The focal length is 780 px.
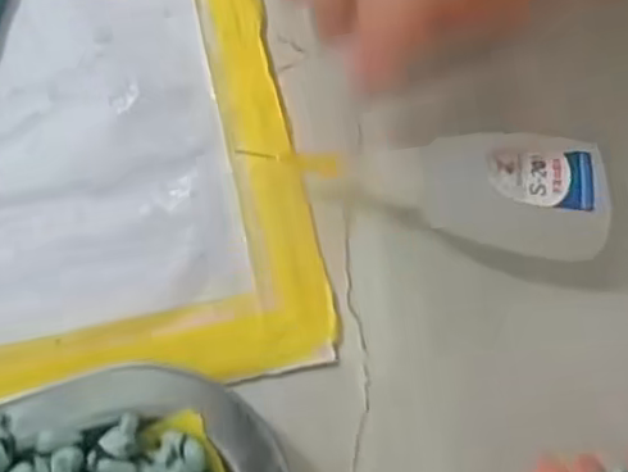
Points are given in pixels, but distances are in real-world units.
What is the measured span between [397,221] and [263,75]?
6.3 centimetres

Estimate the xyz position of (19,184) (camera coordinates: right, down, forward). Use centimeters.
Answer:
(-8.8, -1.6, 22.7)

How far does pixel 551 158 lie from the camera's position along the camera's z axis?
22.5 centimetres

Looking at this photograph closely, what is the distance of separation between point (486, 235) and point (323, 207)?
4.7 centimetres

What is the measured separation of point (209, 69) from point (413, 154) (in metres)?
0.071

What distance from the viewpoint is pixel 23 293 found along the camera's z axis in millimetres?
218

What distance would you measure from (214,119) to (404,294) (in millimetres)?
78

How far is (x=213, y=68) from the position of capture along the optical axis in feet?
0.806

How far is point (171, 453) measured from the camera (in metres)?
0.194

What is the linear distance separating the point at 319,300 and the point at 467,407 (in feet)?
0.159

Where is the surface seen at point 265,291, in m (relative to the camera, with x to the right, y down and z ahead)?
(-0.014, 0.015, 0.224)

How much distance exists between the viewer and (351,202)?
236 mm

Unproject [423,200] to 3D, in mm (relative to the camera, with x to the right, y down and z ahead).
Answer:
(31, -11, 226)

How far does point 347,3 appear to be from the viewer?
19.2 centimetres

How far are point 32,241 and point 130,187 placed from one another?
0.032m

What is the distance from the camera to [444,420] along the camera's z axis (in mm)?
221

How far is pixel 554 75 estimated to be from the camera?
0.828 ft

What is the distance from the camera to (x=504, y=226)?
0.227 meters
